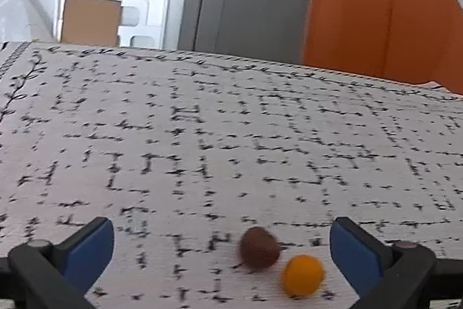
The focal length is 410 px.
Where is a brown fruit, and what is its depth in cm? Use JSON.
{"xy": [259, 248], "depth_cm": 22.4}
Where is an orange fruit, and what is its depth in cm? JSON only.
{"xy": [304, 271], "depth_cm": 21.1}
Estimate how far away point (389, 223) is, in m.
0.284
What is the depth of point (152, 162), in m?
0.294
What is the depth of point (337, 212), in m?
0.285
